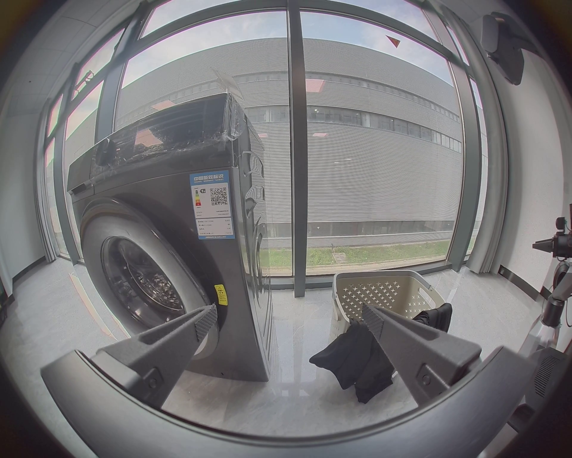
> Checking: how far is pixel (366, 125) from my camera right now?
72.9 cm
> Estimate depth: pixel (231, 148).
20.5 cm
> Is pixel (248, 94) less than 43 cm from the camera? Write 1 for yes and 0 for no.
0
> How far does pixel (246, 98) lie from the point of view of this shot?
68.0 cm
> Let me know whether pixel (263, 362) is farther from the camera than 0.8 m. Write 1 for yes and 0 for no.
0
